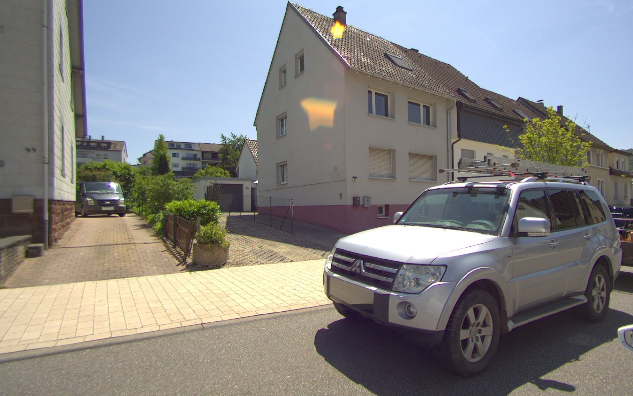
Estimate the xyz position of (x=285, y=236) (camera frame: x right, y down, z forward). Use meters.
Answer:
(-1.22, 1.23, 11.63)

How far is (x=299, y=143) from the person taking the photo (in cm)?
1696

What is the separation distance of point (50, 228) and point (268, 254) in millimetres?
5666

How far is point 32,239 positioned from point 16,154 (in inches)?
78.8

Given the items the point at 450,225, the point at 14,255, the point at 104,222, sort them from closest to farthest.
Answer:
1. the point at 450,225
2. the point at 14,255
3. the point at 104,222

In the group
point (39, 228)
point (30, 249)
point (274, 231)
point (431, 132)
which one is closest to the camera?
point (30, 249)

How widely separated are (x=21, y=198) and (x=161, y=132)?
80.2 meters

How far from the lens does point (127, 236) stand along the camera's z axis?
10.0 meters

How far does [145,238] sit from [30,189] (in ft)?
9.54

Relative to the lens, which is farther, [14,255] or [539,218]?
[14,255]

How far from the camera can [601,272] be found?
15.0 feet

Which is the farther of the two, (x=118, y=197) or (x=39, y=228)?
(x=118, y=197)

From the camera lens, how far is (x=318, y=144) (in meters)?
15.4

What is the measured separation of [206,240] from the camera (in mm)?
7582

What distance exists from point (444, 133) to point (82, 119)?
738 inches

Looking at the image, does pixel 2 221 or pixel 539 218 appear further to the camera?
pixel 2 221

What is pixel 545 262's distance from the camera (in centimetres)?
368

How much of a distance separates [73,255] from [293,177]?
1124 centimetres

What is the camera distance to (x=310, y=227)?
14.1 meters

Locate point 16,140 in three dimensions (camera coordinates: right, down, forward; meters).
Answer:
(-7.31, -1.39, 7.85)

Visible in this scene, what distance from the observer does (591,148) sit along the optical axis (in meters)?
31.5

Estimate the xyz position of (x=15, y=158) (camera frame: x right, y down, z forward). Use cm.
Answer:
(-731, -96, 783)

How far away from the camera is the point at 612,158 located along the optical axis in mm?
35098
